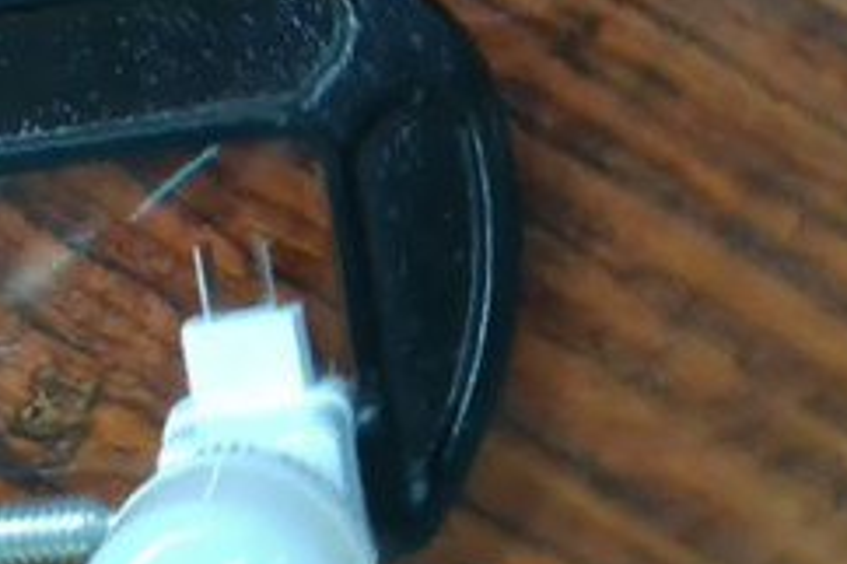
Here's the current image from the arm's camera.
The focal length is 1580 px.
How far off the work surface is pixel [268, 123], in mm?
16 mm.
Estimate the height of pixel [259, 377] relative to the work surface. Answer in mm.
19 mm.
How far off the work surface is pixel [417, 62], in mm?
16 mm.
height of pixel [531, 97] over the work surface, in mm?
0 mm.
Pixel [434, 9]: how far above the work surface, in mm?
15 mm.
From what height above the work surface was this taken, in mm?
359 mm.
